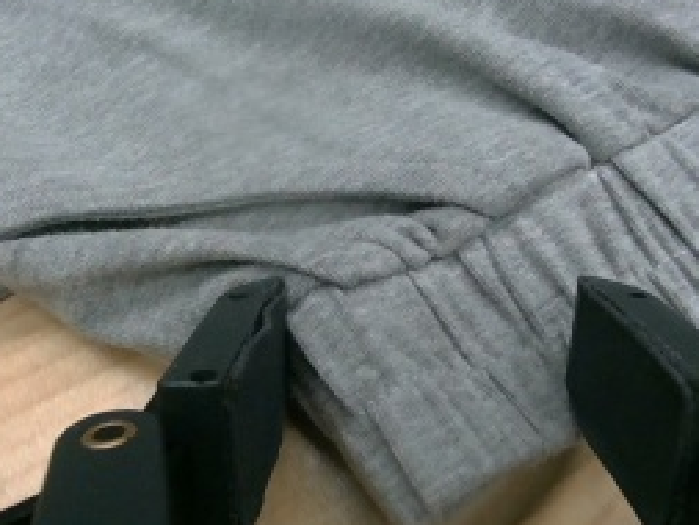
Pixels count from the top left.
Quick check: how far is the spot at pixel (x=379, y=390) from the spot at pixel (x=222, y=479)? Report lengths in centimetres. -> 3.2
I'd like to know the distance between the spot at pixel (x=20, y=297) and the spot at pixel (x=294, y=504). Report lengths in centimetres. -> 5.9
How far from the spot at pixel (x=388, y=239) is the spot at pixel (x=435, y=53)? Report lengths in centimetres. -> 5.2
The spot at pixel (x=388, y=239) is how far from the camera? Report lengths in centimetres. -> 10.5
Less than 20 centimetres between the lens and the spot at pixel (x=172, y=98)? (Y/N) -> Y.
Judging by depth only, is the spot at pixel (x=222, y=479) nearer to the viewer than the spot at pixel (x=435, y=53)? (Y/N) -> Y.
